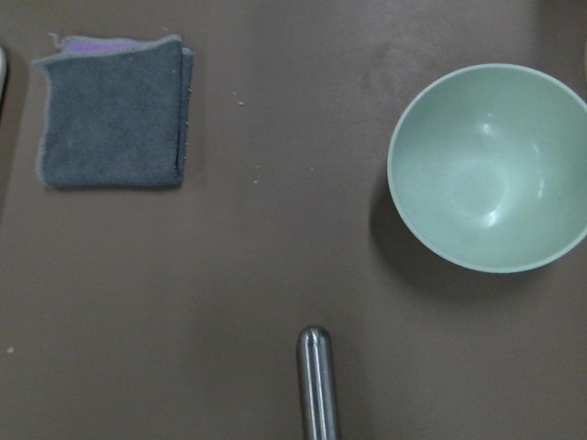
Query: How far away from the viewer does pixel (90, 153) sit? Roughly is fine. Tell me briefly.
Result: Pixel (90, 153) has a depth from the camera of 35 cm.
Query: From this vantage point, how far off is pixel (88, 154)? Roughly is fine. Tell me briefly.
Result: The estimated depth of pixel (88, 154) from the camera is 35 cm.
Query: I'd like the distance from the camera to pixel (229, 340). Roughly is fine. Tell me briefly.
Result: In this image, the depth of pixel (229, 340) is roughly 33 cm.
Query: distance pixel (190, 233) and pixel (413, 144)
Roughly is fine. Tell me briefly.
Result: A string stretched from pixel (190, 233) to pixel (413, 144) would measure 18 cm.
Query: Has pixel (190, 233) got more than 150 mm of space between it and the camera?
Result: yep
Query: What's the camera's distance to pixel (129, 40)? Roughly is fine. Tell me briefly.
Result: The range from the camera to pixel (129, 40) is 36 cm.
